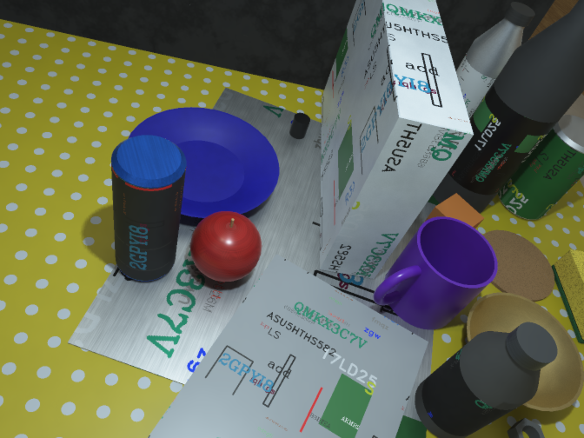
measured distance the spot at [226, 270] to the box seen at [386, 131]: 18 centimeters
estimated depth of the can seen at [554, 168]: 57 centimeters
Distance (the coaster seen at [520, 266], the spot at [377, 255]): 20 centimeters
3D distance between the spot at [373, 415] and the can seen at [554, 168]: 36 centimeters
